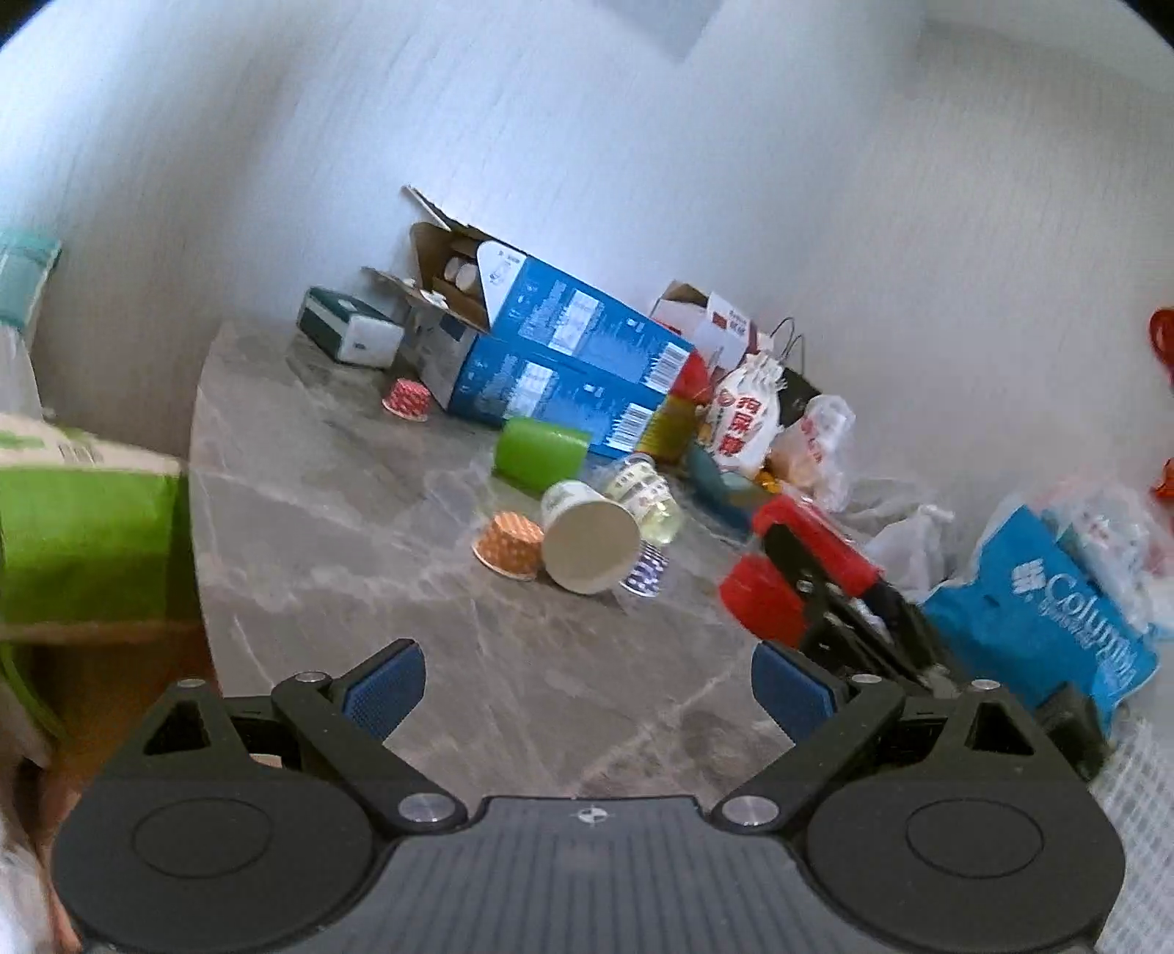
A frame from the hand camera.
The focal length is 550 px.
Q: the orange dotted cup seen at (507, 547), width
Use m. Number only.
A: 0.045
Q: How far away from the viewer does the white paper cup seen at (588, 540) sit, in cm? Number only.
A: 37.9
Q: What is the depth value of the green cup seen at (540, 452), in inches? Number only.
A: 19.8
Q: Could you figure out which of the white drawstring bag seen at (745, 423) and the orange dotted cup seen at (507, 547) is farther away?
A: white drawstring bag
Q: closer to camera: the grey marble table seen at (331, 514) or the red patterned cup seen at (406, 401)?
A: grey marble table
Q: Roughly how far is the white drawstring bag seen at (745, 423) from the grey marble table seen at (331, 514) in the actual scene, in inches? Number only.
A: 22.8
